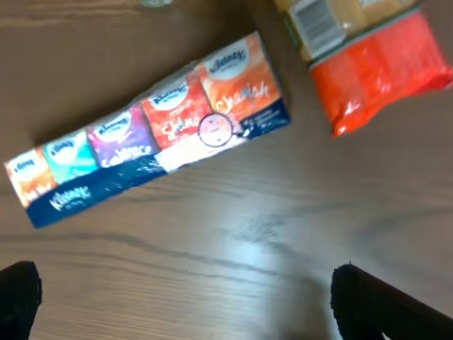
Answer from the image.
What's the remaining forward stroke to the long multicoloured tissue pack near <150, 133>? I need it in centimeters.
17.1
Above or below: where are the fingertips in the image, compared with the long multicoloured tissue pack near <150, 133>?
below
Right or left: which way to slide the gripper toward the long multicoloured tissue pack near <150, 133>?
left
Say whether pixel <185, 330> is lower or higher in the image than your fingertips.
lower
